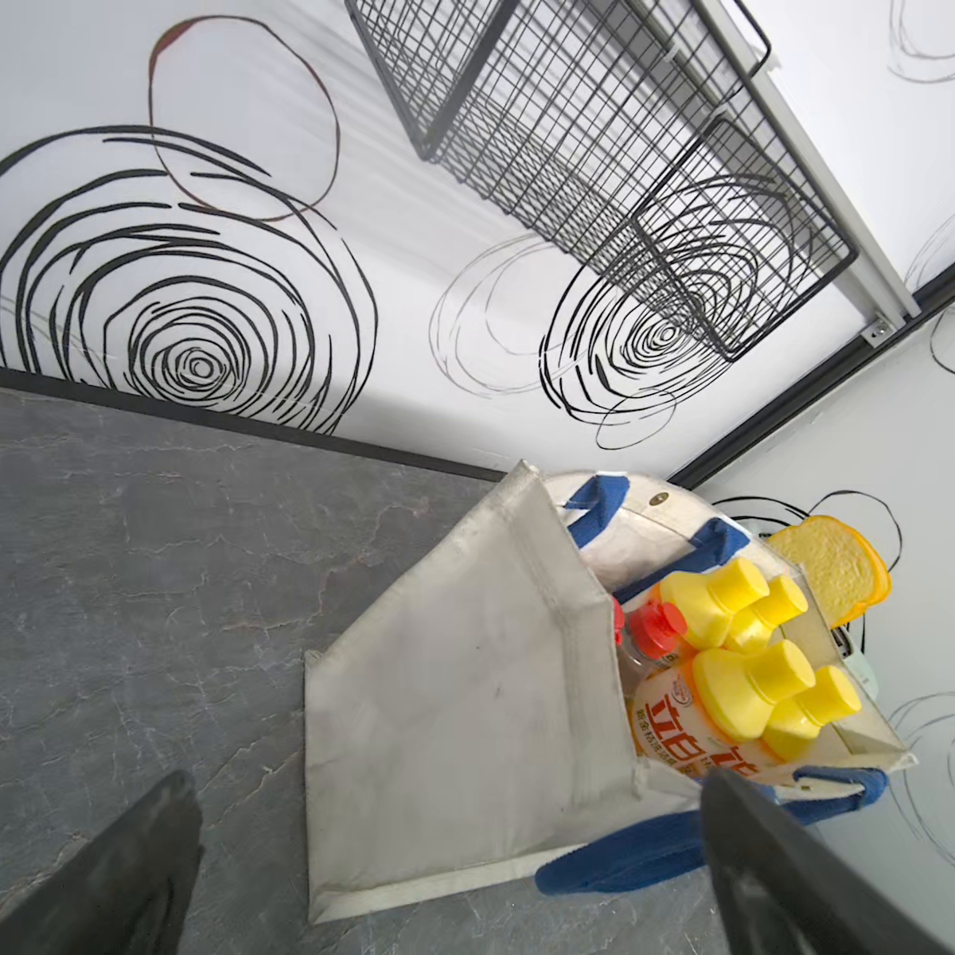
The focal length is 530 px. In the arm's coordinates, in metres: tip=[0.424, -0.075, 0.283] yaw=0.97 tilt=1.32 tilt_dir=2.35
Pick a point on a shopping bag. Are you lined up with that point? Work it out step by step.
Shopping bag: pixel (459, 702)
Spot straight below the gripper: (109, 953)
Gap right in the picture ≈ 0.105 m
Gap up in the picture ≈ 0.090 m
Picture right, in the arm's axes = (cos(yaw), sin(yaw)) = (cos(0.97), sin(0.97)) = (0.565, 0.825)
Picture up, in the arm's axes = (-sin(yaw), cos(yaw)) = (-0.825, 0.565)
Move = gap right × picture right + gap up × picture up = 0.105 × (0.565, 0.825) + 0.090 × (-0.825, 0.565) = (-0.015, 0.137) m
Goal = tip + move = (0.424, -0.075) + (-0.015, 0.137) = (0.409, 0.062) m
Length of the move = √((-0.015)² + 0.137²) = 0.138 m
Lined up (within 0.02 m)? 0.138 ≥ 0.02, so no
